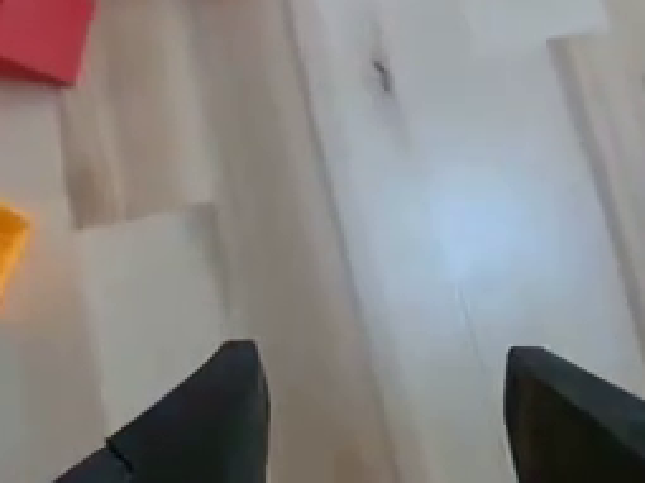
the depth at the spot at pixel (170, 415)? 8.2 centimetres
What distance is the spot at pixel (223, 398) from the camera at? 8.7 centimetres
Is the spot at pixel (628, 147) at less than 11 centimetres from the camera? no
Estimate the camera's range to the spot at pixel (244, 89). 25.6 centimetres
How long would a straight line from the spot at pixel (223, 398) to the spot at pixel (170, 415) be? 0.7 centimetres
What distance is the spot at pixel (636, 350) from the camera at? 23.8 centimetres
